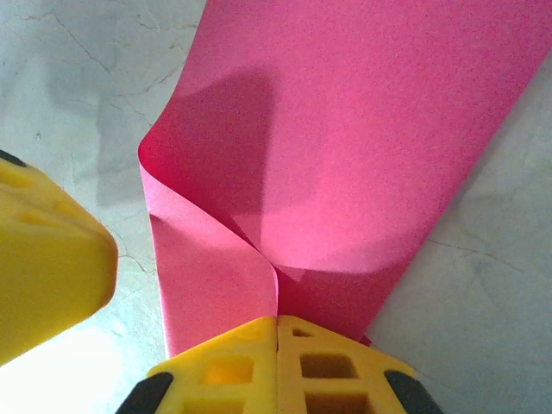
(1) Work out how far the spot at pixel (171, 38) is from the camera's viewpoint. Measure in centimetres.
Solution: about 12.0 cm
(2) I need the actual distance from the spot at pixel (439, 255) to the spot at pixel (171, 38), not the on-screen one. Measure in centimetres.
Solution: about 11.2 cm
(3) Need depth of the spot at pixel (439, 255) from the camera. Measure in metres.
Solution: about 0.075 m
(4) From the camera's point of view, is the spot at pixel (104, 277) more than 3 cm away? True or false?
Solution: true
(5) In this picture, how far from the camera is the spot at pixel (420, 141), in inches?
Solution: about 3.0 in
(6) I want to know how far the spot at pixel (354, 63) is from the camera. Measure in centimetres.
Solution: about 8.4 cm
